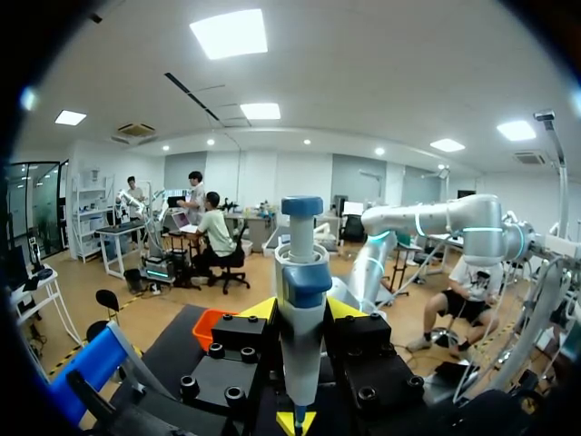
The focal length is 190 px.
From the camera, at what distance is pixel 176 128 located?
298.1 centimetres

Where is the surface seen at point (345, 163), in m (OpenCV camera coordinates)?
(1.299, -1.818, 5.224)

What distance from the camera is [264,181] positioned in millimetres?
5052

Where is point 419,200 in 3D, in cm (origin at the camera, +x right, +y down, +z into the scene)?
(385.2, -87.2, 531.7)

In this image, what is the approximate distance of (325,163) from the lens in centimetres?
517.9

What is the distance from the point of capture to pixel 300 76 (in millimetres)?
1713

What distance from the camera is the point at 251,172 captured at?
499.7 cm

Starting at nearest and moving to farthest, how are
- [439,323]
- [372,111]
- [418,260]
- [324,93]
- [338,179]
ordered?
[439,323] → [324,93] → [372,111] → [418,260] → [338,179]

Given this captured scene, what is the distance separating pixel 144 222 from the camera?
209.1 cm

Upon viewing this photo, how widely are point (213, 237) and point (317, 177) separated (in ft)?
12.183

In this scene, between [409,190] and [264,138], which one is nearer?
[264,138]

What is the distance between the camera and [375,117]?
2623mm

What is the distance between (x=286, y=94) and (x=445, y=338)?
348.6cm

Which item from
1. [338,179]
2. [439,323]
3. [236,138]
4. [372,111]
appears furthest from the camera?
[338,179]

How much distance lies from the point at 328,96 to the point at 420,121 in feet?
5.171

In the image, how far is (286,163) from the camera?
16.668 feet

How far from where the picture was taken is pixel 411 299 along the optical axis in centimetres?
226.1

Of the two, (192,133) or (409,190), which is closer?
(192,133)

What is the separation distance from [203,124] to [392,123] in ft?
11.653

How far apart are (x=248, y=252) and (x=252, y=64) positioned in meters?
3.197

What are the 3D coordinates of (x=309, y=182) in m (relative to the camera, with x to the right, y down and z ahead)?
(0.248, -1.245, 5.215)

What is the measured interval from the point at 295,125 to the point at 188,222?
264.6 centimetres
